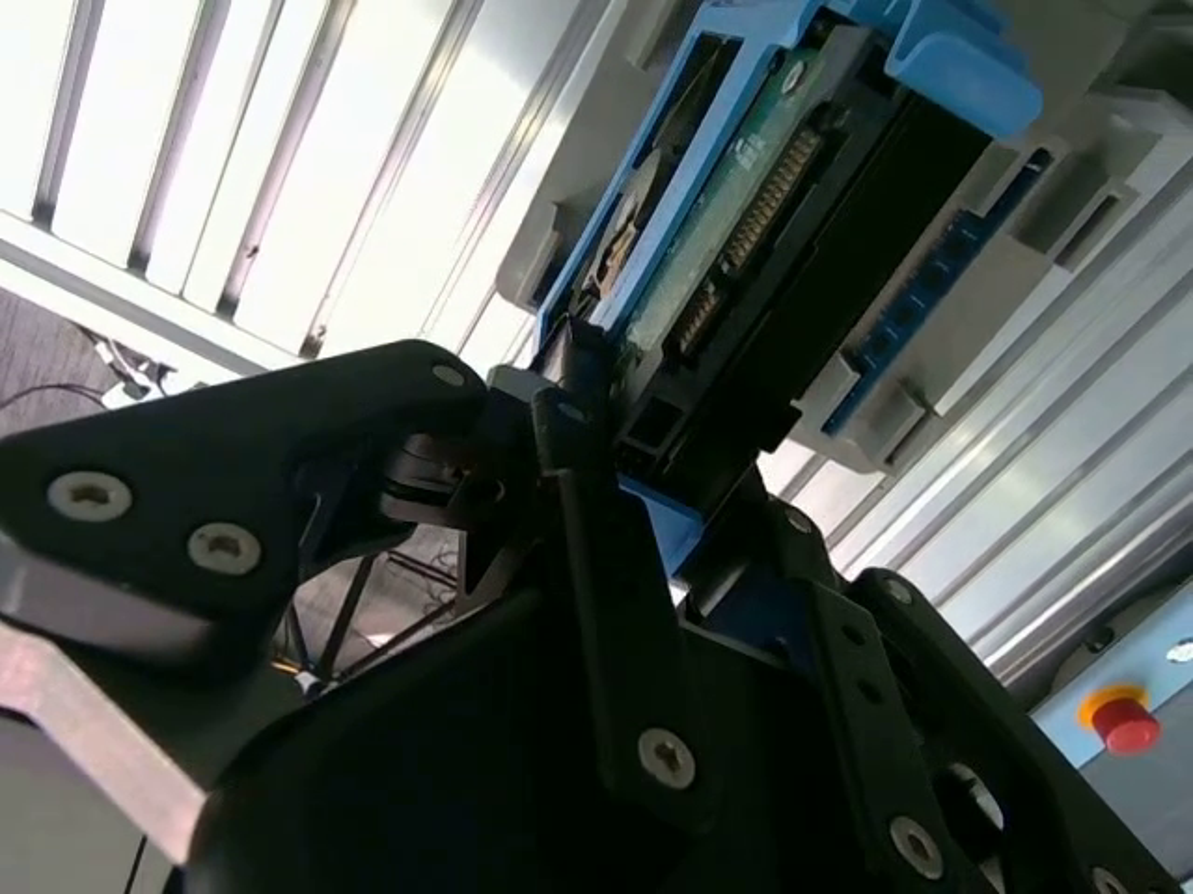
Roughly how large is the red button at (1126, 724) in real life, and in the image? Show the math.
True span ≈ 2.7 cm
Edge pixels: (1106, 745), (1143, 708)
Span in the image = √((1143 - 1106)² + (745 - 708)²) = 52 px
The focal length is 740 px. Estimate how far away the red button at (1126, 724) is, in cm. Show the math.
Depth = focal length × true span / span in the image = 740 × 2.7 / 52 = 38.4 cm
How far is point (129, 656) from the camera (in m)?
0.063
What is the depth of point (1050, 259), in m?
0.288
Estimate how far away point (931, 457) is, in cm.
37.0
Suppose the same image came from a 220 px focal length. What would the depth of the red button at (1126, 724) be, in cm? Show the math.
Depth = focal length × true span / span in the image = 220 × 2.7 / 52 = 11.4 cm
